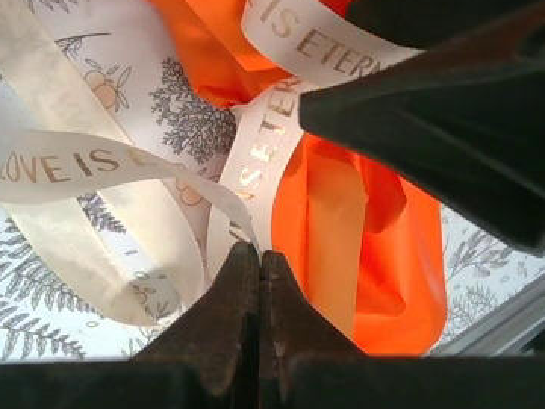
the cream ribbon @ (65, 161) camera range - 208 mm.
